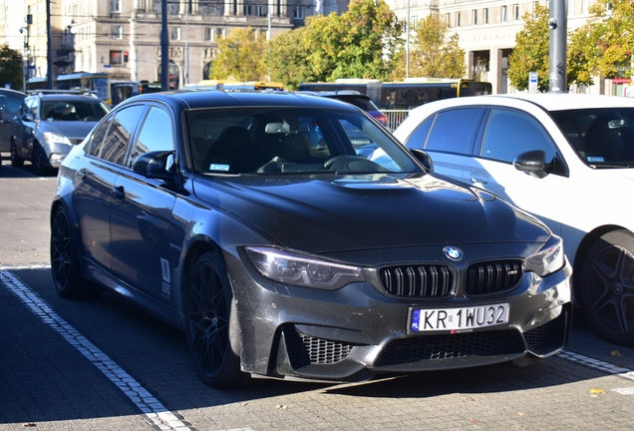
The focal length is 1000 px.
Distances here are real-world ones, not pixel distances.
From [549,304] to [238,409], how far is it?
1664mm

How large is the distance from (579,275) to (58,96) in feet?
58.2

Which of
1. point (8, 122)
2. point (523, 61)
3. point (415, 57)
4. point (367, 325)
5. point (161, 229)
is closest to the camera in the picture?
point (367, 325)

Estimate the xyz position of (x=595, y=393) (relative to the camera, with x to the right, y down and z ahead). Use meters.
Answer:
(1.47, 0.94, 5.27)

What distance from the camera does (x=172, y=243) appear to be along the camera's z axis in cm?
563

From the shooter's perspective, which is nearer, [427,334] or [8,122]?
[427,334]

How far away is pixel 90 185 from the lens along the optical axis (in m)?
7.27

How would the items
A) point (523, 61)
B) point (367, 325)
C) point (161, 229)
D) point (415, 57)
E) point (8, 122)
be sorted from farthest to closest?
point (415, 57)
point (523, 61)
point (8, 122)
point (161, 229)
point (367, 325)

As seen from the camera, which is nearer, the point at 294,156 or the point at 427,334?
the point at 427,334

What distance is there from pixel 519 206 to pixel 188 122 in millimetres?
2626

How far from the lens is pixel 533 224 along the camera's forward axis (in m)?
5.43

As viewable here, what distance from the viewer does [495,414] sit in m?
4.85

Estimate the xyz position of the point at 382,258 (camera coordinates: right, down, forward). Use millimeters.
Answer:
(308, 205, 4730)

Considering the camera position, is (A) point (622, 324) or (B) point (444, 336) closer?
(B) point (444, 336)

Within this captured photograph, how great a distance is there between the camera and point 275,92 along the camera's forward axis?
23.4ft

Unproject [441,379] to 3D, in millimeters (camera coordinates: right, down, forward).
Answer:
(680, 899, 5496)

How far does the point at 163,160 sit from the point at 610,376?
2.87 m

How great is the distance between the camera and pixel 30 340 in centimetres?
639

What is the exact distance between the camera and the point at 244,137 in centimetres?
619

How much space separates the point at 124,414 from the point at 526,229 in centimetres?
227

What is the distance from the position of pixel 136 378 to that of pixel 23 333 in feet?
4.80

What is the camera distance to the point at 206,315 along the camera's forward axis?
5.30 metres

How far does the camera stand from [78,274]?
7594 mm
